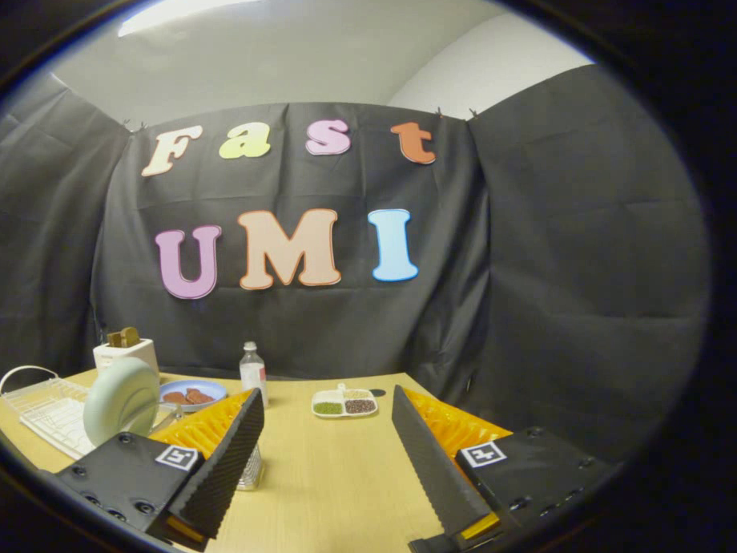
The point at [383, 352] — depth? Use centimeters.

About 86.9 centimeters.

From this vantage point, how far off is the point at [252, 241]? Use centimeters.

About 90.1 centimeters.

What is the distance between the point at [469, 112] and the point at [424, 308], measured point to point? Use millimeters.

About 1168 millimeters.

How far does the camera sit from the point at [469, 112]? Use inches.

About 40.6 inches.

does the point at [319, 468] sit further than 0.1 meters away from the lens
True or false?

True.

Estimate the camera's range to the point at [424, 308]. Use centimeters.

About 89.7 centimeters.

